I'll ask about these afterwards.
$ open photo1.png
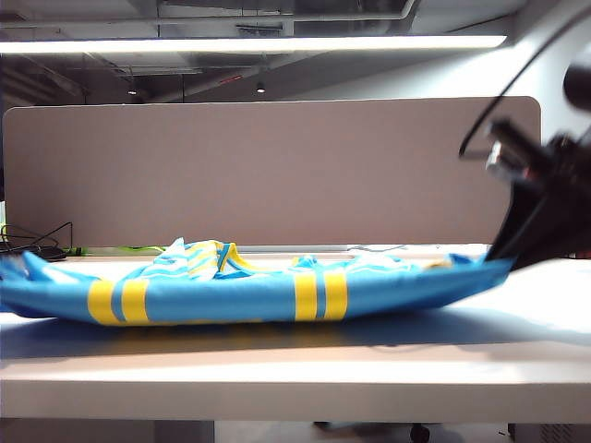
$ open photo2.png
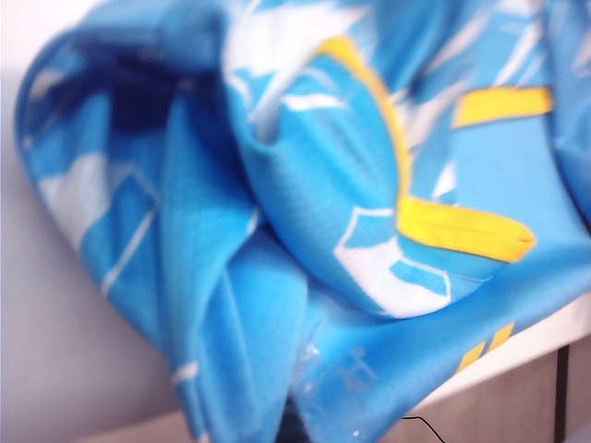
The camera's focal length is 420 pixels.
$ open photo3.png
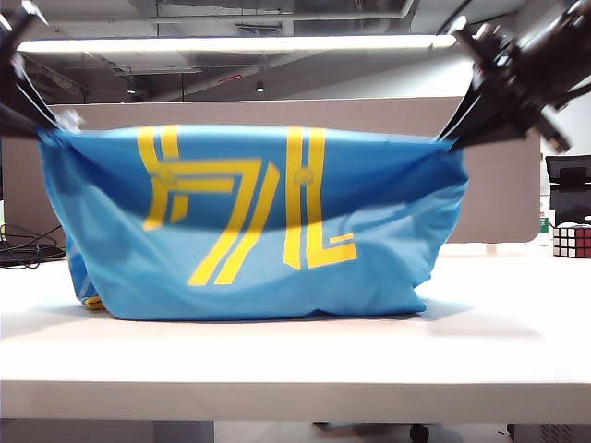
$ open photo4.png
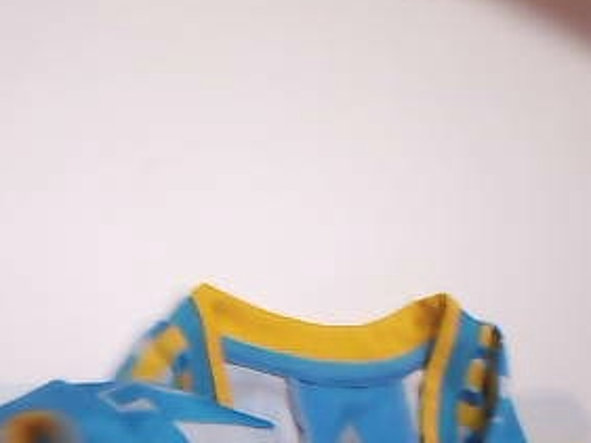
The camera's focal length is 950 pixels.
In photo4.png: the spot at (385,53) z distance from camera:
53 centimetres
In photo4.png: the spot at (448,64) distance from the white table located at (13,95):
30 centimetres
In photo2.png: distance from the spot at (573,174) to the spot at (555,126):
3 centimetres
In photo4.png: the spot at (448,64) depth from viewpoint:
58 centimetres
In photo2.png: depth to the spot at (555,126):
27 centimetres
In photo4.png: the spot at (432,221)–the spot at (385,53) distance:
10 centimetres
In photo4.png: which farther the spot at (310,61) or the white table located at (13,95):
The spot at (310,61)
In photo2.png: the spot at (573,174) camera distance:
27 centimetres
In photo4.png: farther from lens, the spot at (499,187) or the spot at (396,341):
The spot at (499,187)
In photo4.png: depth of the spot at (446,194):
52 centimetres
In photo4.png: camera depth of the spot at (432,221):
50 centimetres
